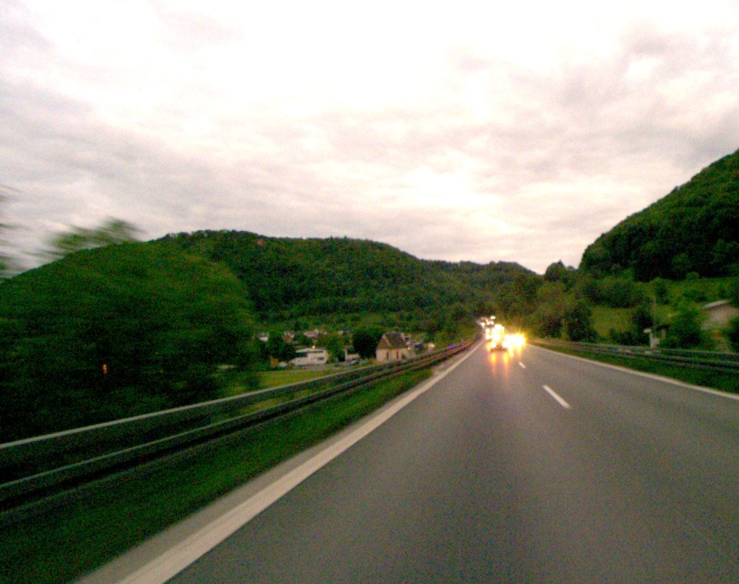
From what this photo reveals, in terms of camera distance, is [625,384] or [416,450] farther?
[625,384]

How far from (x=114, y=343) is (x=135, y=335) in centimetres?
80

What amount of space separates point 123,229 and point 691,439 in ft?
64.6

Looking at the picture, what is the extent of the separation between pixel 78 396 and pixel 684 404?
1751 centimetres

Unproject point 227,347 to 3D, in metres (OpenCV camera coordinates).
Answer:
(-4.67, 2.03, 22.40)

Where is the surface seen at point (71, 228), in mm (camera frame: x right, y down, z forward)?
(-9812, -1994, 23660)

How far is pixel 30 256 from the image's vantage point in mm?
22502

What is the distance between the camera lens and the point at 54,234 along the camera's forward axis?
75.7ft

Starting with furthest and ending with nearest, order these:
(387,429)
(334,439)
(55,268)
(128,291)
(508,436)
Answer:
(55,268)
(128,291)
(387,429)
(334,439)
(508,436)

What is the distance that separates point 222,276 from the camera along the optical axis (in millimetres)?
25211

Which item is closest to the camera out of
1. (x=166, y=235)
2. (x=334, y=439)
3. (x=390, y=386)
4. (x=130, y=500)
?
(x=130, y=500)

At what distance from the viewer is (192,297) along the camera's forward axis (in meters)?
22.8

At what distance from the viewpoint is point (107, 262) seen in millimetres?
21491

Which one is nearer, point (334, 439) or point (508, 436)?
point (508, 436)

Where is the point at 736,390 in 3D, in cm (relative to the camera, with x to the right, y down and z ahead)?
(932, 249, 1375)

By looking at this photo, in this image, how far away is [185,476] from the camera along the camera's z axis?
24.7ft

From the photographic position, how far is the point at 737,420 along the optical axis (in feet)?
33.2

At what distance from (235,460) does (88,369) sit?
18.1 metres

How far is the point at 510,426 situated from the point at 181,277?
17.1 metres

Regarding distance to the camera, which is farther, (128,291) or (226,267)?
(226,267)

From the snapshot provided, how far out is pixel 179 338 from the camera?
20.3 metres

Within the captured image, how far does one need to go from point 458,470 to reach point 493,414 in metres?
5.77

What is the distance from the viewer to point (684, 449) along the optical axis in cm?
789
